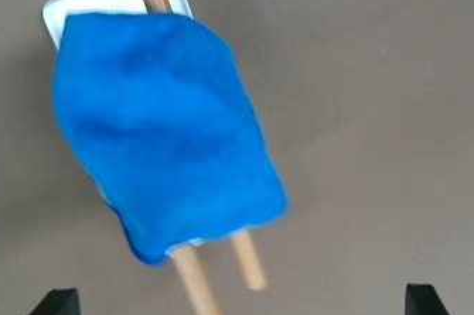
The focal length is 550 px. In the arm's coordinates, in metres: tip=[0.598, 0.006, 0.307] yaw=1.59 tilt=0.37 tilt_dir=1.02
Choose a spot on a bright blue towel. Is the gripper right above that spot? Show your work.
Bright blue towel: at (154, 112)
Where the gripper would land: (173, 124)
Offset right in the image ~ -0.009 m
Offset up in the image ~ 0.008 m
Image right, in the arm's axes = (cos(yaw), sin(yaw)) = (cos(1.59), sin(1.59)) = (-0.019, 1.000)
Image up, in the arm's axes = (-sin(yaw), cos(yaw)) = (-1.000, -0.019)
Move = offset right * image right + offset up * image up = -0.009 * (-0.019, 1.000) + 0.008 * (-1.000, -0.019) = (-0.008, -0.009) m
Target = tip + move = (0.598, 0.006) + (-0.008, -0.009) = (0.590, -0.003) m
Distance to move = sqrt((-0.008)**2 + (-0.009)**2) = 0.012 m
Lined up (within 0.02 m)? 0.012 < 0.02, so yes
